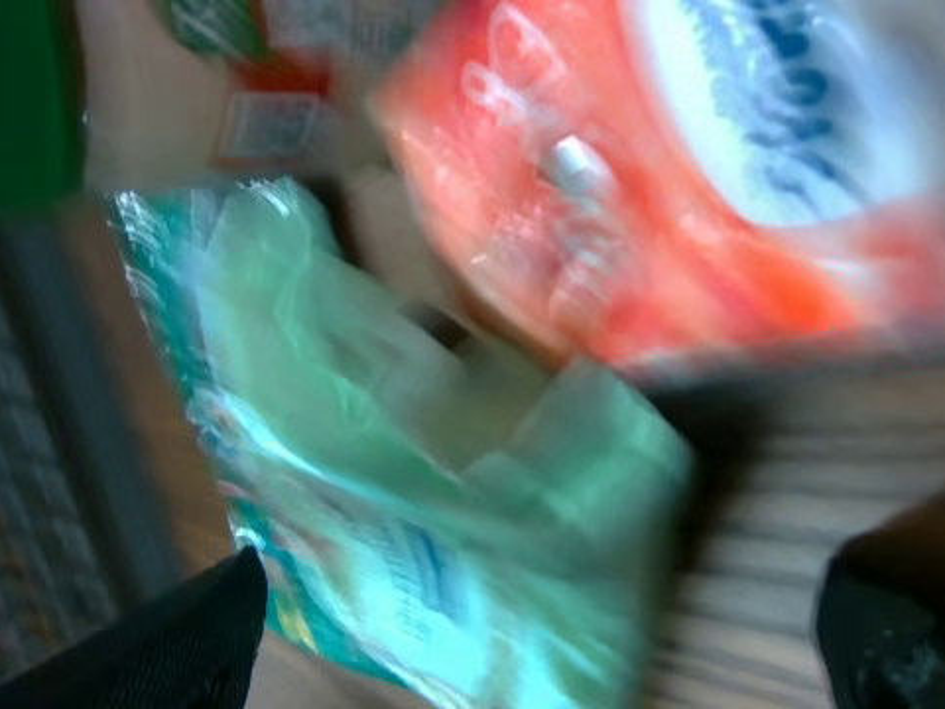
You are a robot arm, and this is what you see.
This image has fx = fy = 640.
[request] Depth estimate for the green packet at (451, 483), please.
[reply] In camera coordinates, the green packet at (451, 483) has a depth of 0.073 metres.
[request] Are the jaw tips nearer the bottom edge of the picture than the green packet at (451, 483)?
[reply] Yes.
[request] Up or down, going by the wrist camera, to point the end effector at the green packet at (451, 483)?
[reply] In this camera frame, the fingers aim at the green packet at (451, 483) once they move up.
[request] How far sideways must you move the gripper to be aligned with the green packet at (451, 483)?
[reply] I need to move sideways to line up with the green packet at (451, 483), and the move is 0.010 metres left.
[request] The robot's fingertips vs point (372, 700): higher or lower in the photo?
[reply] In the photo, the robot's fingertips appear higher than point (372, 700).
